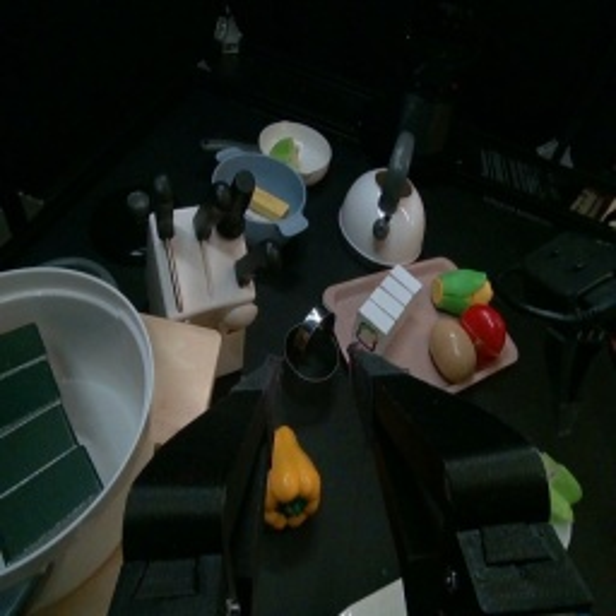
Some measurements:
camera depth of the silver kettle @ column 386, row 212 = 534 mm
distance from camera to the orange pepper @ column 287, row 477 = 322 mm
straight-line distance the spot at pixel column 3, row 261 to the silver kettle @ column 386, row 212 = 486 mm
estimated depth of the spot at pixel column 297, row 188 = 577 mm
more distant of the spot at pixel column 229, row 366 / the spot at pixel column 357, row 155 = the spot at pixel column 357, row 155
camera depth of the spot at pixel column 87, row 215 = 523 mm
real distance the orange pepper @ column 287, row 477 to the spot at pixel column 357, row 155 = 544 mm
